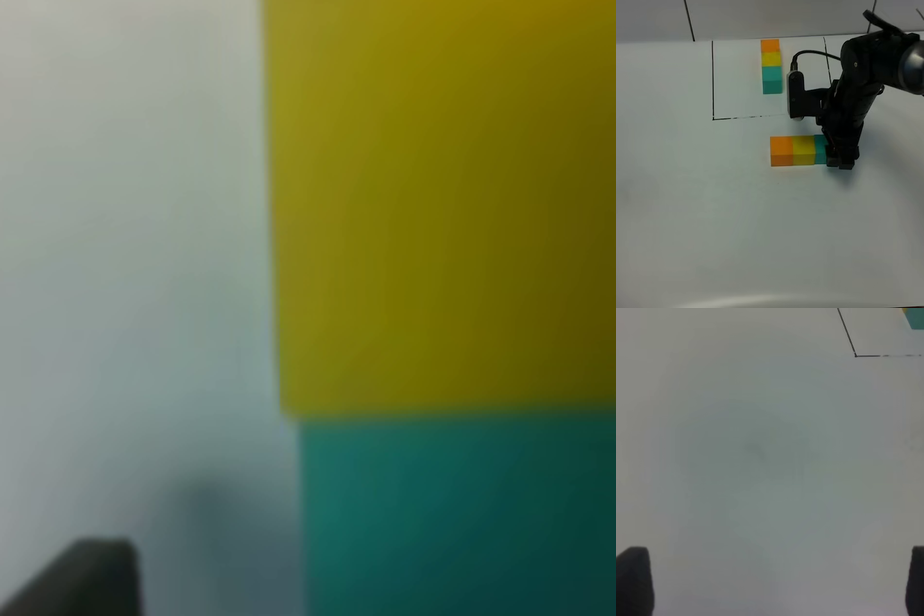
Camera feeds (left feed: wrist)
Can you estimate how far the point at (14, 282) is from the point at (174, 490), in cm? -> About 3.0 cm
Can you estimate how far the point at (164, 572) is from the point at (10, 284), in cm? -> About 3.8 cm
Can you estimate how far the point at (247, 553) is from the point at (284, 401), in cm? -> About 2.0 cm
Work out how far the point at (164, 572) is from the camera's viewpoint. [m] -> About 0.143 m
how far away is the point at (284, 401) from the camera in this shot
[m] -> About 0.136 m
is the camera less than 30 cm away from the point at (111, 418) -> Yes
